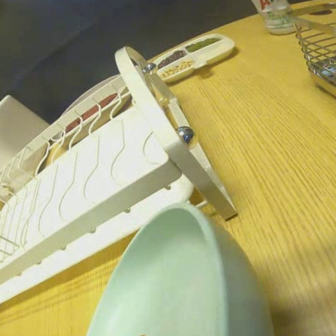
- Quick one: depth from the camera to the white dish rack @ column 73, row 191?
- 380 millimeters
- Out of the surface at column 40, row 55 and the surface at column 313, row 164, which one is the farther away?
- the surface at column 40, row 55
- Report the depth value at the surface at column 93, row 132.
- 477 millimeters
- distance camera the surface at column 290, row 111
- 269 millimeters
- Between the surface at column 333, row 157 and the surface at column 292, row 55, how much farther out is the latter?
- 164 millimeters
